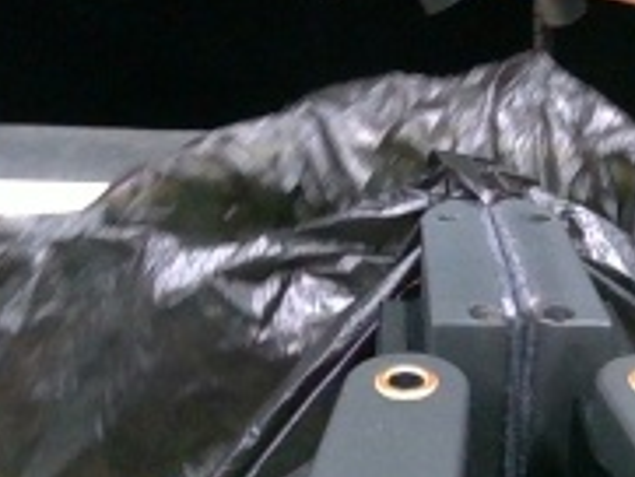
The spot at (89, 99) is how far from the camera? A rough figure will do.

150 centimetres

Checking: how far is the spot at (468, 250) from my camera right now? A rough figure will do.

10 centimetres

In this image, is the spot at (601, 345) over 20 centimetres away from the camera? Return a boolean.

false

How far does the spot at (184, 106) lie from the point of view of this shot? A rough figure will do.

146 centimetres

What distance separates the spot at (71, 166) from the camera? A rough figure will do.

184 centimetres

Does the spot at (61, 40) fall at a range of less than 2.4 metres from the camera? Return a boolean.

true

